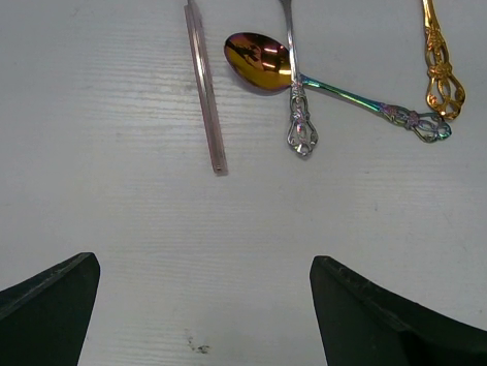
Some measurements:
finger-to-silver spoon at pixel (290, 25) gap - 20 cm
forward gap from the fingertips along the approach axis to the copper-gold spoon at pixel (257, 61) - 16 cm
the copper-gold spoon at pixel (257, 61) sideways distance from gripper - 3 cm to the right
the pinkish handle at pixel (205, 87) camera distance - 28 cm
